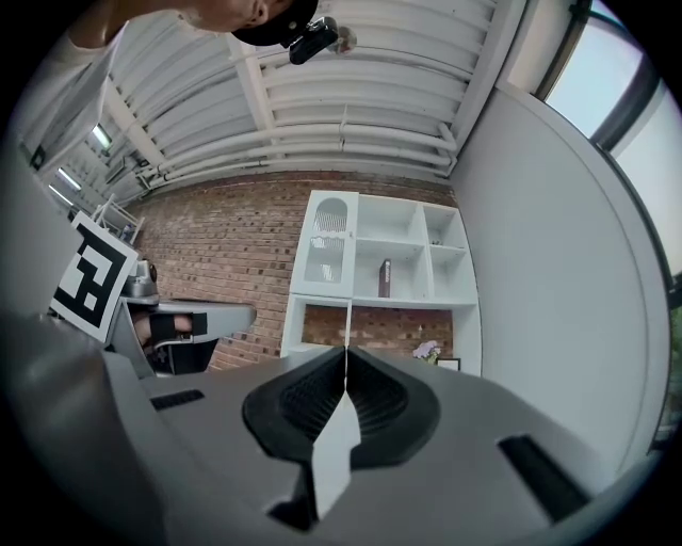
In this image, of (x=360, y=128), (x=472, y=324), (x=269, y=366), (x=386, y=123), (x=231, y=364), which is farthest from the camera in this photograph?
(x=386, y=123)

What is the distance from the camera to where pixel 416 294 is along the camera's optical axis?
3.005 feet

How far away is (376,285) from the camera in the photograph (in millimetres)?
1031

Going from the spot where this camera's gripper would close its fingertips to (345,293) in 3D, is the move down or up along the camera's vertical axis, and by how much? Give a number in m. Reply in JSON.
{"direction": "down", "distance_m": 0.060}

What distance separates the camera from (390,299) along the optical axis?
29.12 inches

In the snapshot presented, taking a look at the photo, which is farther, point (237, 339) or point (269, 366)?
point (237, 339)

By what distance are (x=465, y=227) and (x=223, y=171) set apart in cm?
269.0

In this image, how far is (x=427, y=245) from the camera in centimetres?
85.4

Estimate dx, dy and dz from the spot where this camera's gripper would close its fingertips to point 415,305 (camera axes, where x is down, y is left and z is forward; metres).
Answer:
(0.141, -0.398, 0.711)

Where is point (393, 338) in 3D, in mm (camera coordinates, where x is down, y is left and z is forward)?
(448, -330, 972)

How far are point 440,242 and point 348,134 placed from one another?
116.1cm

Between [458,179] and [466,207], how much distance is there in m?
0.356

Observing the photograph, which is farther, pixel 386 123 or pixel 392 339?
pixel 386 123

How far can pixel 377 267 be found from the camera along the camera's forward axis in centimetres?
106.7

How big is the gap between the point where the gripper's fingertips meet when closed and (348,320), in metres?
0.639

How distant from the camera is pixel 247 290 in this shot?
3.608 ft

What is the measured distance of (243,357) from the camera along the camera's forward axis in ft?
3.077

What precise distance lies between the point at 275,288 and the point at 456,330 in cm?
127.0

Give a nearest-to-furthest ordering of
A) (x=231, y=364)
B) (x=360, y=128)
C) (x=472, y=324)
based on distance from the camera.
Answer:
(x=472, y=324) < (x=231, y=364) < (x=360, y=128)

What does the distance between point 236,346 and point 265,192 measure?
1427mm

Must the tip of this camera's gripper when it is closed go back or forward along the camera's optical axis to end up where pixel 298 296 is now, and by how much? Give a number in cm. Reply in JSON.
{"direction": "forward", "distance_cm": 65.3}

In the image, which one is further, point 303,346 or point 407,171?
point 407,171

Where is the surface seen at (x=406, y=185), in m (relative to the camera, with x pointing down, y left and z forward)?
(-0.864, -0.649, 1.468)

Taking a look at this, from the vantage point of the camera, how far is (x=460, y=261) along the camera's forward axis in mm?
891

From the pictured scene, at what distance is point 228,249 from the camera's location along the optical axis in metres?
1.233

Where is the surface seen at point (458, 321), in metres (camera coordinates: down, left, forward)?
(0.333, -0.744, 0.877)

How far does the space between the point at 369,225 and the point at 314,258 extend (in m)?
0.555
